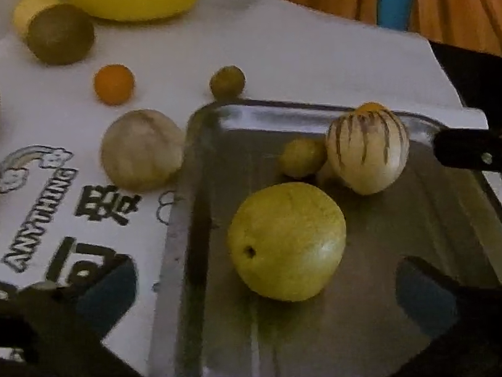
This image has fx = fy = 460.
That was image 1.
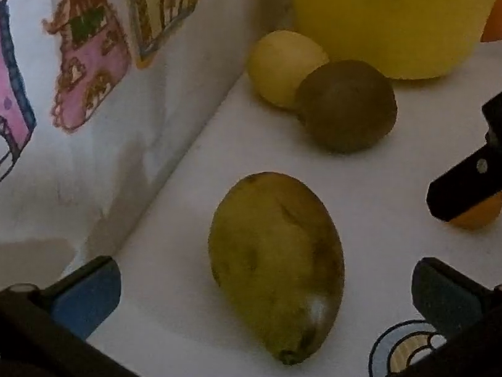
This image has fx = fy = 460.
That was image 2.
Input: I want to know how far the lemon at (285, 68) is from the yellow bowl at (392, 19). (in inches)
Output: 3.4 inches.
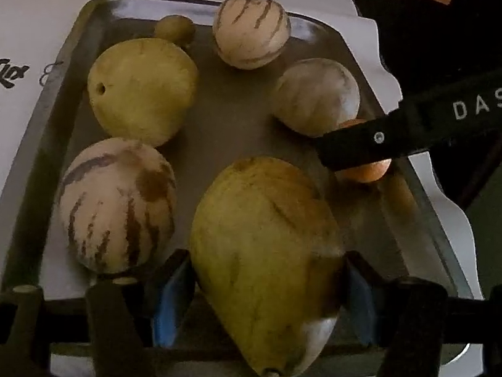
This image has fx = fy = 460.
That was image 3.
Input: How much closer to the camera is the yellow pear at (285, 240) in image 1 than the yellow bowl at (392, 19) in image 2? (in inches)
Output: 4.6 inches.
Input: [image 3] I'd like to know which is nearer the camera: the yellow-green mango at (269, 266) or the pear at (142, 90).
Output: The yellow-green mango.
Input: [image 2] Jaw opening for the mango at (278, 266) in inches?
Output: 1.9 inches.
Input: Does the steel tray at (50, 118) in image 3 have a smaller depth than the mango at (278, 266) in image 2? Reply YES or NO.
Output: NO.
